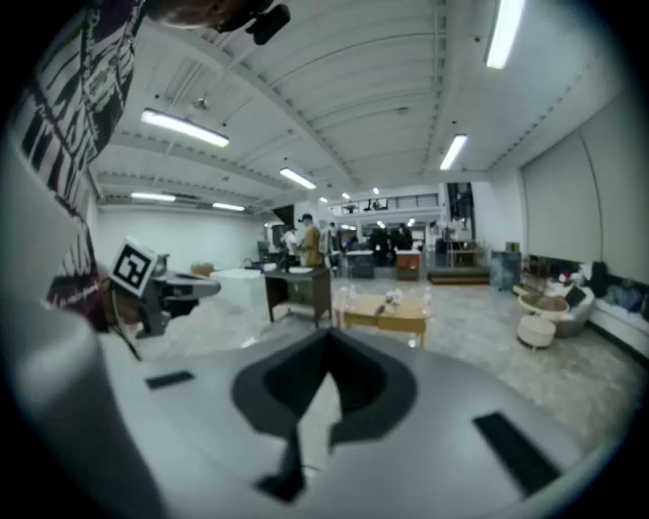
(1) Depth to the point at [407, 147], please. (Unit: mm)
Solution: Roughly 2446 millimetres.
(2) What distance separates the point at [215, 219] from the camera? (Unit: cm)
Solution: Roughly 522.3 centimetres.
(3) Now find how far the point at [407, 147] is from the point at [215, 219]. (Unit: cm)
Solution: Roughly 671.8 centimetres.
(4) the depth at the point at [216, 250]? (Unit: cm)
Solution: Roughly 527.9 centimetres.
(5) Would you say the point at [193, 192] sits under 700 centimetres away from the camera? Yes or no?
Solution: Yes.
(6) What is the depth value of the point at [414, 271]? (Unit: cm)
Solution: Roughly 381.3 centimetres.
